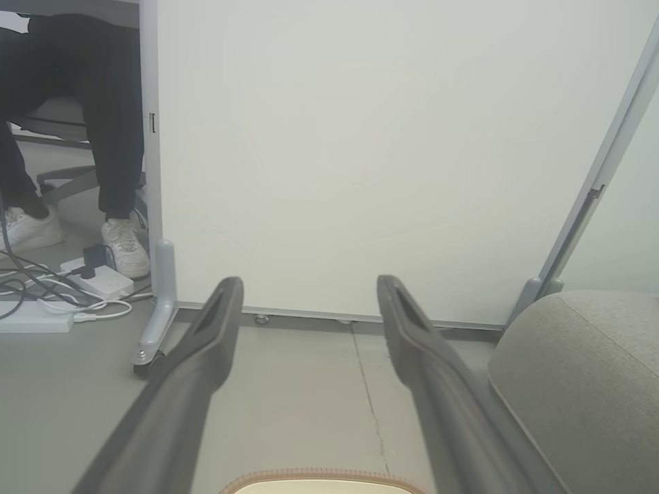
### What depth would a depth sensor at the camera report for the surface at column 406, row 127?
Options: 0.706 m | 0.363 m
0.706 m

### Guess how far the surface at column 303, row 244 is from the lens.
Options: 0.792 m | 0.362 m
0.792 m

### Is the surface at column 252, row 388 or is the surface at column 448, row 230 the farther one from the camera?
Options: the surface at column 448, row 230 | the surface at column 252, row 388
the surface at column 448, row 230

